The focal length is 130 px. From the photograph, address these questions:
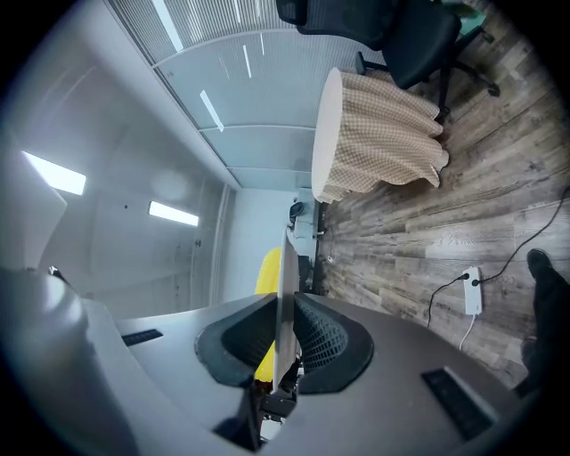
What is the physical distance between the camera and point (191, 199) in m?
3.06

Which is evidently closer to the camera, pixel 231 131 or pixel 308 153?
pixel 231 131

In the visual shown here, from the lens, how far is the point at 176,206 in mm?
2637

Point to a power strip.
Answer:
(472, 293)

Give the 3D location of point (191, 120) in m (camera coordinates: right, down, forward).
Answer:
(-1.290, -1.436, 1.299)

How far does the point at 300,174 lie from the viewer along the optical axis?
267.7cm

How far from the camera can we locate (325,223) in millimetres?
3232

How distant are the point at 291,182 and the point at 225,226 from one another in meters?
2.25

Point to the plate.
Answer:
[283,286]

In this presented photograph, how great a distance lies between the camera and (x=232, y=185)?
351.0 centimetres

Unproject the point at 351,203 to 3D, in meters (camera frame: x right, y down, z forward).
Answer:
(0.993, -0.366, 1.948)

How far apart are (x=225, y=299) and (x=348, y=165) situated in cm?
433.6

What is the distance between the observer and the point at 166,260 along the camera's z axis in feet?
8.21

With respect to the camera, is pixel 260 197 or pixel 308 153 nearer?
pixel 308 153

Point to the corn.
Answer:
(265, 268)

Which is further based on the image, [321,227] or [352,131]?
[321,227]

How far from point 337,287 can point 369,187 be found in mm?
1885

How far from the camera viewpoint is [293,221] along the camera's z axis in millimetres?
3287

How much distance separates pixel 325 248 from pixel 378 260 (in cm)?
184.4

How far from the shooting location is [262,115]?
1.33 m
